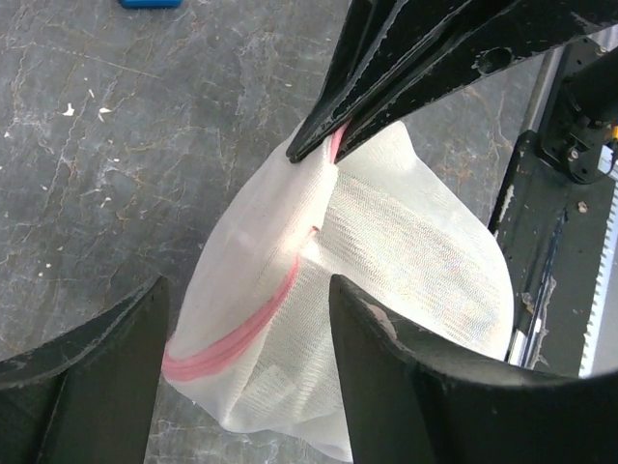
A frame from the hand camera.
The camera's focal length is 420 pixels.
**gripper to the laundry bag at column 361, row 217: go left or go right?**
Right.

**The laundry bag at column 361, row 217: how far in front of the fingers, along the direction the hand points?**
4.4 centimeters.

